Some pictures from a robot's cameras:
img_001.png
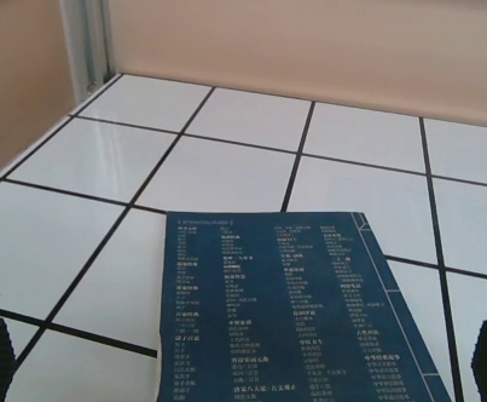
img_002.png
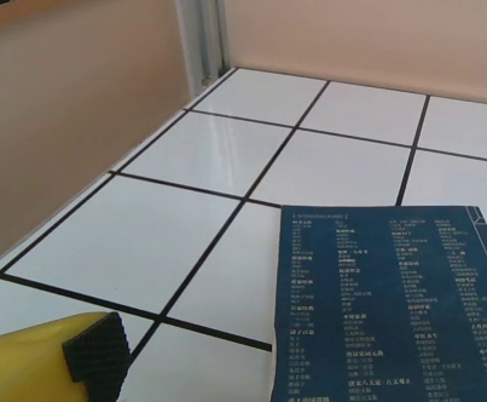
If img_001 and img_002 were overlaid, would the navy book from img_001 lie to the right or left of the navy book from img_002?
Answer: Left
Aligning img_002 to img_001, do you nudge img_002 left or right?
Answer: Left
